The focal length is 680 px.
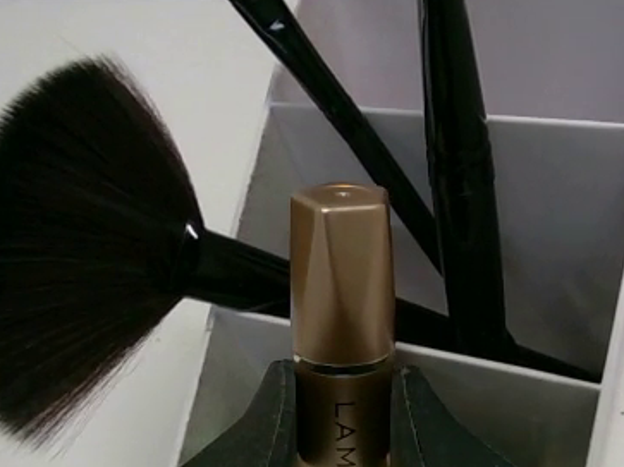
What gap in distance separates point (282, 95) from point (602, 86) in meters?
0.09

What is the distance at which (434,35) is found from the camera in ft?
0.44

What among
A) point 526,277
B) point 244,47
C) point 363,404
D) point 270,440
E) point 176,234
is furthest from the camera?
point 244,47

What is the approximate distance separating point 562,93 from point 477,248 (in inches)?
2.46

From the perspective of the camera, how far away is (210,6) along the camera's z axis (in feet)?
1.56

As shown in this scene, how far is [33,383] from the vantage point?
0.14 meters

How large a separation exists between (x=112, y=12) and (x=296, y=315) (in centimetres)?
43.8

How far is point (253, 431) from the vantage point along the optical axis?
4.16 inches

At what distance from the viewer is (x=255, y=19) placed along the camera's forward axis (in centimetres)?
15.8

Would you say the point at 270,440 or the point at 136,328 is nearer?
the point at 270,440

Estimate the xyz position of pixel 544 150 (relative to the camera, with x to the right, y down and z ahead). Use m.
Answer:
(0.053, -0.019, 0.151)

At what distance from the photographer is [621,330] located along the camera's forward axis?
127 mm

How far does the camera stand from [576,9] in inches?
6.81

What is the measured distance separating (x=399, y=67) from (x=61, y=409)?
0.437 ft

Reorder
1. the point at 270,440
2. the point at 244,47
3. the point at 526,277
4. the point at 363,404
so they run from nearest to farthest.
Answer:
the point at 270,440, the point at 363,404, the point at 526,277, the point at 244,47

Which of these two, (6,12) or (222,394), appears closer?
(222,394)

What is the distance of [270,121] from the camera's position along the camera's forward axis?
0.583 ft

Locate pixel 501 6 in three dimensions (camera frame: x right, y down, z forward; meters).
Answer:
(0.051, -0.061, 0.182)

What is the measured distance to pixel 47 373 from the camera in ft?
0.46

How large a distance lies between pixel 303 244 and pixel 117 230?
46mm

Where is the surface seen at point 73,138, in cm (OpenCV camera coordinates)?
(-4.9, -1.9, 14.6)

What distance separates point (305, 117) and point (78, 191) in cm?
5.8

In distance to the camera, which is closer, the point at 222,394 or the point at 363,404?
the point at 363,404
